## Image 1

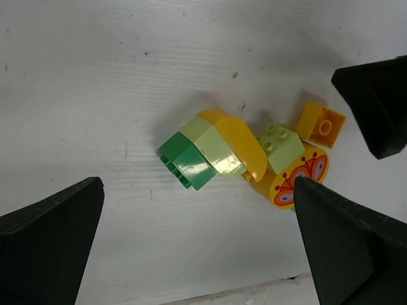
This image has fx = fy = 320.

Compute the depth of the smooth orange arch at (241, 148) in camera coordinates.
23.3 centimeters
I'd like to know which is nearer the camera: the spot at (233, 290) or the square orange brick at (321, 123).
The square orange brick at (321, 123)
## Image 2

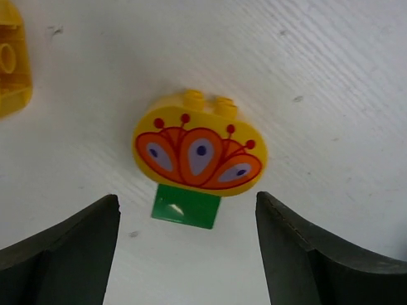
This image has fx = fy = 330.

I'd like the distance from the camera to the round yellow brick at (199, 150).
14.9 centimeters
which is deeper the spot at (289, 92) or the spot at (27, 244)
The spot at (289, 92)
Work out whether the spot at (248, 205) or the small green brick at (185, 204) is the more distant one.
The spot at (248, 205)
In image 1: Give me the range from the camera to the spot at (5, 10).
18.2 centimeters
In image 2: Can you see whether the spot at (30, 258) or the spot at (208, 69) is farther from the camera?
The spot at (208, 69)
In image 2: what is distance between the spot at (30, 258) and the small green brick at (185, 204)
8.9 centimeters
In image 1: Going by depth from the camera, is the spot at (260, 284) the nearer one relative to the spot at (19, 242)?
No
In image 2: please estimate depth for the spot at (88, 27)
15.9 centimeters
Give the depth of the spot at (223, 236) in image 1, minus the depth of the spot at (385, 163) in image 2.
10.3 centimeters
